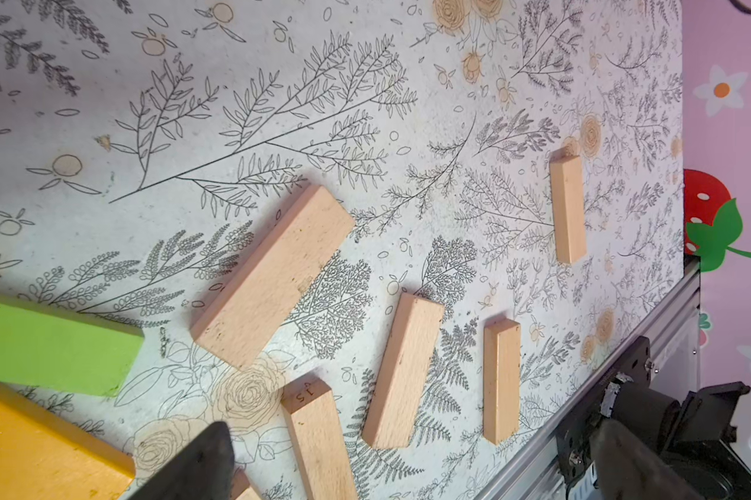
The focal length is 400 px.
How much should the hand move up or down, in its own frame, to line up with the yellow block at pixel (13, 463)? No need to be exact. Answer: You'd move 5 centimetres down.
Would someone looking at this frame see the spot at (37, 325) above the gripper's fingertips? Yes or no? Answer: Yes.
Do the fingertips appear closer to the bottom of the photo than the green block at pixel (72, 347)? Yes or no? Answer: Yes.
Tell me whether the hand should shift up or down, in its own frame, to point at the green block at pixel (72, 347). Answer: It's down.
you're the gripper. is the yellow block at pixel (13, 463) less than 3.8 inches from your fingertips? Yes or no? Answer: No.
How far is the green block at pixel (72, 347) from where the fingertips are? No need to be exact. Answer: The gap is 14 centimetres.
